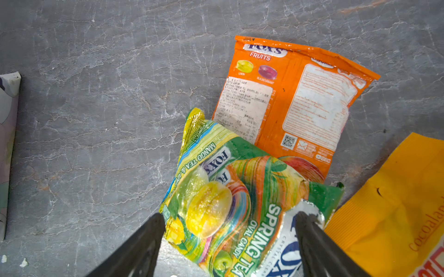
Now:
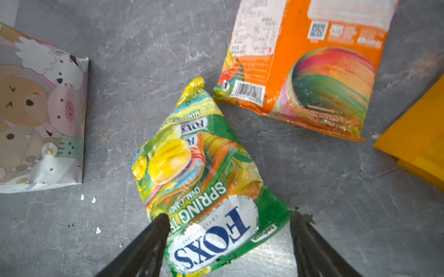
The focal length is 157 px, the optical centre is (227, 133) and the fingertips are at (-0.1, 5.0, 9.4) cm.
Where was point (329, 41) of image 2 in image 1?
[296, 151]
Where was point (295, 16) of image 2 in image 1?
[273, 124]
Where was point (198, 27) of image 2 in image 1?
[178, 84]
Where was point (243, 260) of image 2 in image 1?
out of view
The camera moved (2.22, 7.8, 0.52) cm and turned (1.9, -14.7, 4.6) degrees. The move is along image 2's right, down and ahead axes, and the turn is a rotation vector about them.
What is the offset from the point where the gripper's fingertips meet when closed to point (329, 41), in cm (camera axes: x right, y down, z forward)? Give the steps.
In image 1: (296, 151)
Lens distortion: small
Corrected for the turn = (296, 151) rotated by (-1.9, 14.7, -4.6) degrees = (354, 151)
Shift in y = 151 - 41 = 110 px
Pixels from centre = 151 - 133 = 18 px
Depth = (focal length * move down - pixels from centre * move ahead) / shift = (157 * 7.8 - 18 * 0.52) / 110 = (1224.6 - 9.36) / 110 = 1215.24 / 110 = 11.0 cm
Right of the camera: about 7.1 cm
Down from the camera: about -6.0 cm
From the fingertips = (right, down, depth) - fingertips = (7.1, -6.0, 11.0) - (-0.1, 5.0, 9.4) = (7.2, -11.0, 1.6) cm
Would closing now pinch that exact spot? no
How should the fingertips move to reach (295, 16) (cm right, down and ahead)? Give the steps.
In image 1: (273, 124)
Lens distortion: small
Corrected for the turn = (273, 124) rotated by (-1.9, 14.7, -4.6) degrees = (320, 123)
Shift in y = 123 - 16 = 107 px
Pixels from centre = 123 - 133 = -10 px
Depth = (focal length * move down - pixels from centre * move ahead) / shift = (157 * 7.8 - (-10) * 0.52) / 107 = (1224.6 - (-5.2)) / 107 = 1229.8 / 107 = 11.5 cm
Right of the camera: about 5.0 cm
Down from the camera: about -8.0 cm
From the fingertips = (right, down, depth) - fingertips = (5.0, -8.0, 11.5) - (-0.1, 5.0, 9.4) = (5.1, -13.0, 2.1) cm
Would closing now pinch that exact spot? no
